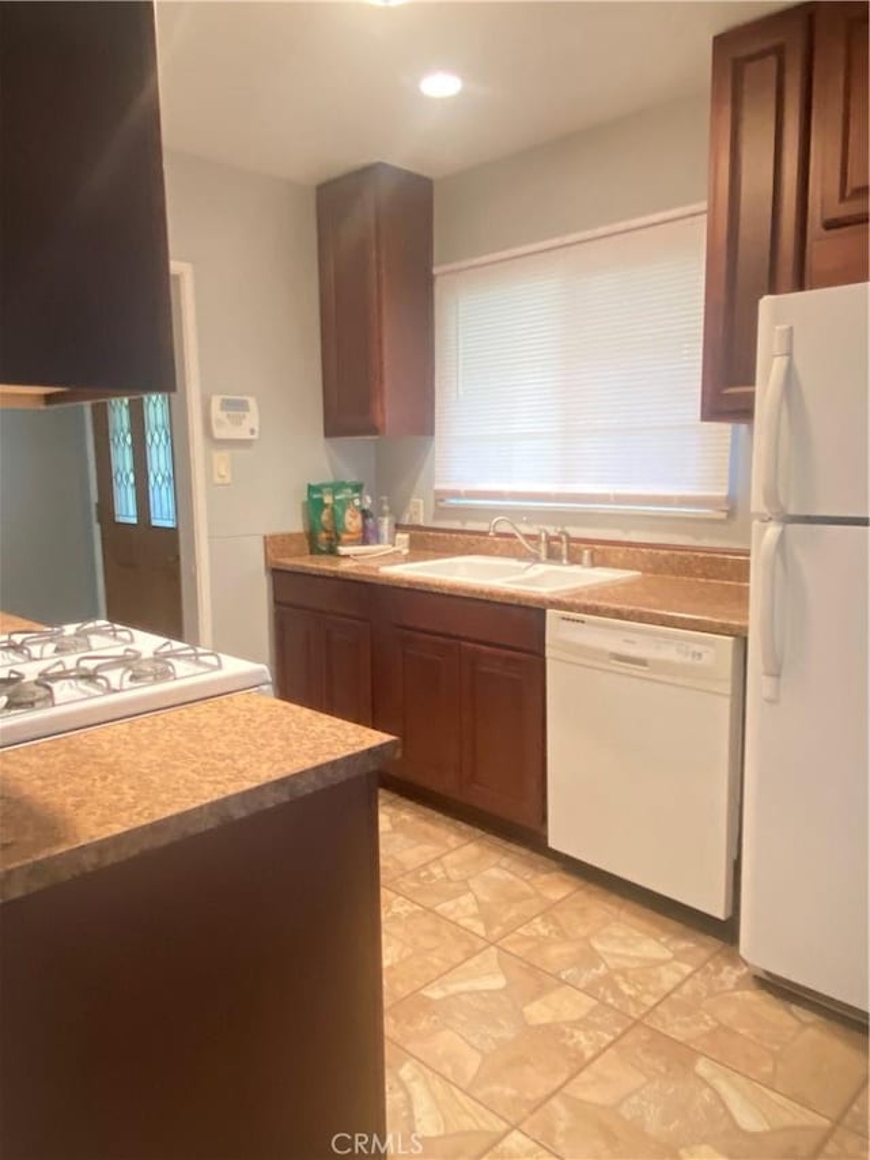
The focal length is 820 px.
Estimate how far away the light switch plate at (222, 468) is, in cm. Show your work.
Edge pixels: (220, 451), (222, 486)
Actual size ≈ 14.0 cm
Apparent size = √((222 - 220)² + (486 - 451)²) = 35 px
Distance = focal length × actual size / apparent size = 820 × 14.0 / 35 = 328.0 cm
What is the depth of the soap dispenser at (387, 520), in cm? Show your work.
Edge pixels: (385, 496), (385, 545)
Actual size ≈ 22.1 cm
Apparent size = 545 - 496 = 49 px
Distance = focal length × actual size / apparent size = 820 × 22.1 / 49 = 369.8 cm
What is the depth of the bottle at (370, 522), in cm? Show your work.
Edge pixels: (368, 494), (370, 545)
Actual size ≈ 22.5 cm
Apparent size = √((370 - 368)² + (545 - 494)²) = 51 px
Distance = focal length × actual size / apparent size = 820 × 22.5 / 51 = 361.8 cm
